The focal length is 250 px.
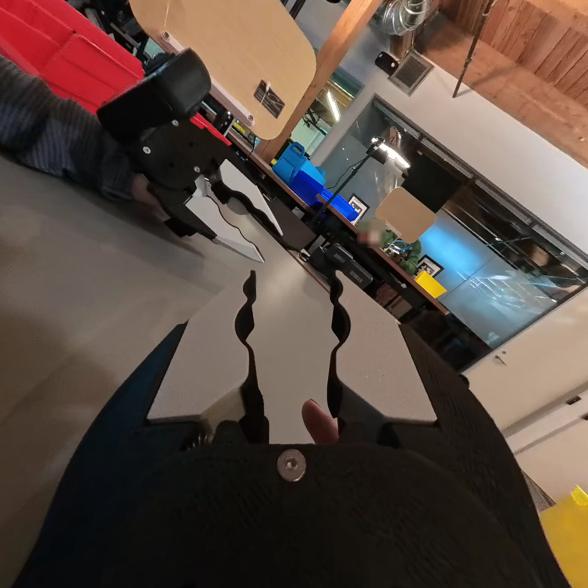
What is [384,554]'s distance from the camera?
0.130 ft

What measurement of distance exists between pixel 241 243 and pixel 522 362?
14.764ft

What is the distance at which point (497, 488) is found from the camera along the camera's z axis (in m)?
0.050

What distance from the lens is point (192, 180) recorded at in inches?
9.36

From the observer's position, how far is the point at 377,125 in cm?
368.4

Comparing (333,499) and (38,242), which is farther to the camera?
(38,242)

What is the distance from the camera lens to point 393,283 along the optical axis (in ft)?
5.611

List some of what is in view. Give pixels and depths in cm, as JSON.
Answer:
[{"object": "dark sleeve", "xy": [57, 133], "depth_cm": 20.3}, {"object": "red bin", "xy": [63, 57], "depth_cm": 25.5}]

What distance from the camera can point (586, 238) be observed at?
2938 mm

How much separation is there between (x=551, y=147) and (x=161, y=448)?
4.595 metres

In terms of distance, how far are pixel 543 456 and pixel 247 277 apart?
17.061 ft

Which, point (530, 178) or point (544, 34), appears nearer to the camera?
point (544, 34)

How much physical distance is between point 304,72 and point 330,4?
4.776 meters

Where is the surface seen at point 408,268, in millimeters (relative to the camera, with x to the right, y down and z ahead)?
(1027, -229, 2209)

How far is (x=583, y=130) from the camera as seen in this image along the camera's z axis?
9.057 feet

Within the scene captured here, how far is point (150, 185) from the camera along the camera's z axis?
0.726 ft

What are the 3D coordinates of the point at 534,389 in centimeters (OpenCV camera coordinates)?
(324.1, 128.9, 332.4)

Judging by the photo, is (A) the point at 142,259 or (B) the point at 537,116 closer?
(A) the point at 142,259
